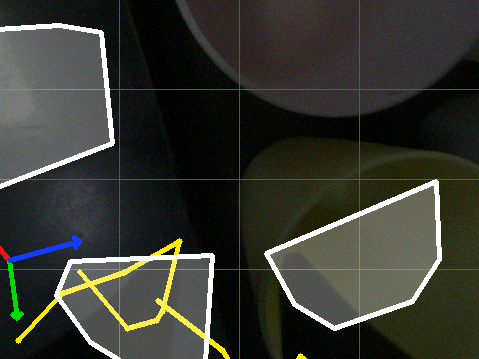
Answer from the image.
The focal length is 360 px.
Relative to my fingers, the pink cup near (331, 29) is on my right.
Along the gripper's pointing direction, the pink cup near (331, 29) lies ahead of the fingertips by 9.0 cm.
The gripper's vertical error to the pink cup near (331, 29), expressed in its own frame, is 5.8 cm up.
